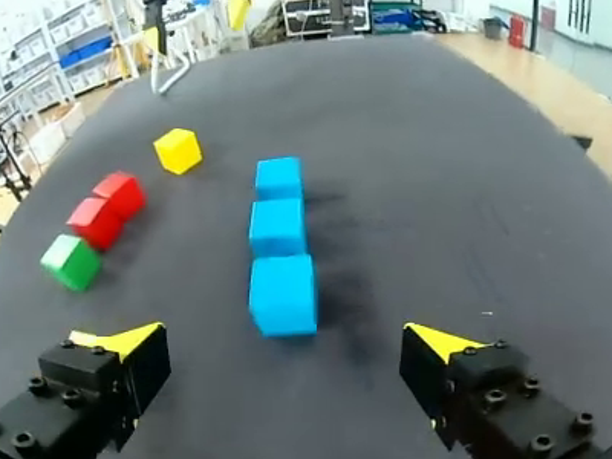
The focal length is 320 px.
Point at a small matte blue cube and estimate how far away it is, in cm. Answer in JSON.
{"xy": [283, 280], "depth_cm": 15.3}
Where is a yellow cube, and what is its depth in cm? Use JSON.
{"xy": [179, 150], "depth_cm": 28.2}
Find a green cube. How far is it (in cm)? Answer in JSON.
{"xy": [69, 257], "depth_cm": 18.8}
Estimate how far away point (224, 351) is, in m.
0.160
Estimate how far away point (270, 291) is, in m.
0.150
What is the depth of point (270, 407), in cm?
13.5
